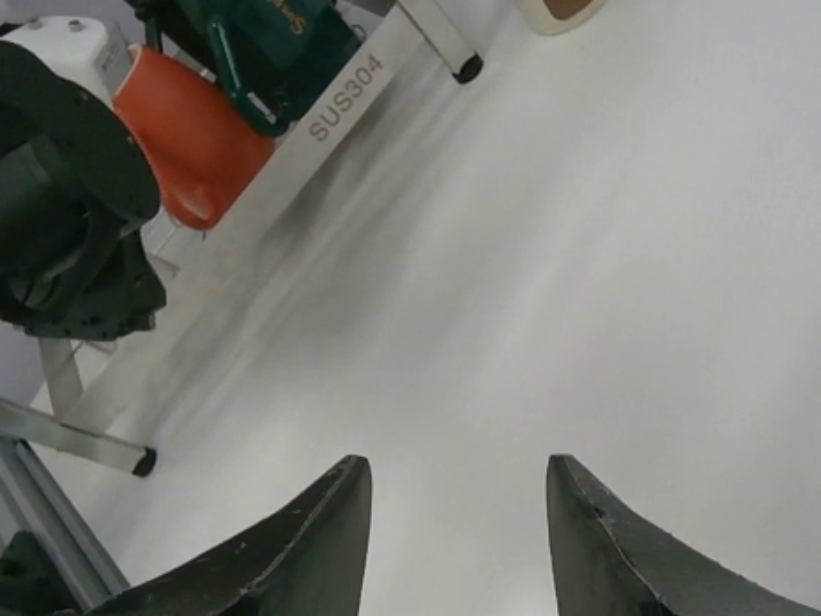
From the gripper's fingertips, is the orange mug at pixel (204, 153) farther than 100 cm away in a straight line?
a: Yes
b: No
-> b
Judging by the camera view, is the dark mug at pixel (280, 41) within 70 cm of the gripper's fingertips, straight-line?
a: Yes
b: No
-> a
